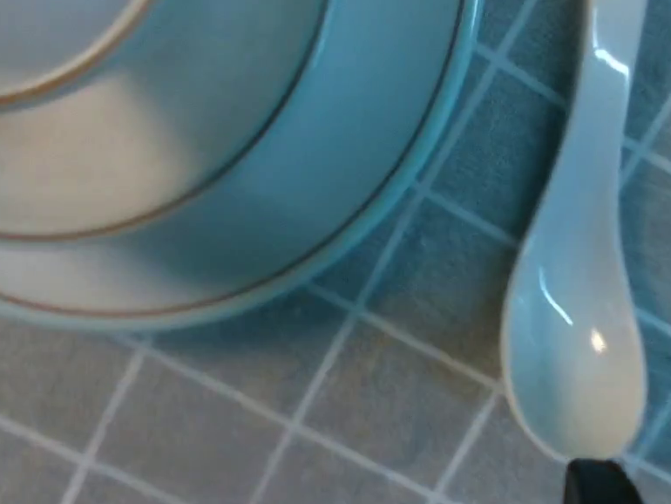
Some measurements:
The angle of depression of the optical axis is 81°.
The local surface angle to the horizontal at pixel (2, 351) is 0°.
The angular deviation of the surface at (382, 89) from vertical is 77°.
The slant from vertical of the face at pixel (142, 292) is 69°.
